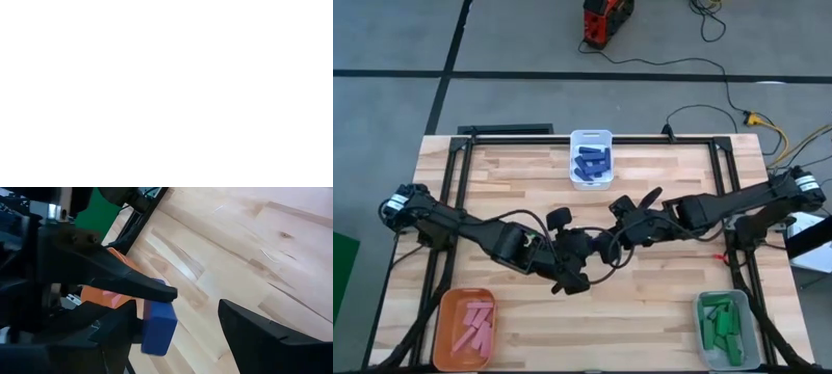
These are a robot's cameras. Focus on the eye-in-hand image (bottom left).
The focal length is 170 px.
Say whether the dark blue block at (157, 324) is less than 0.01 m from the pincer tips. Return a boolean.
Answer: False
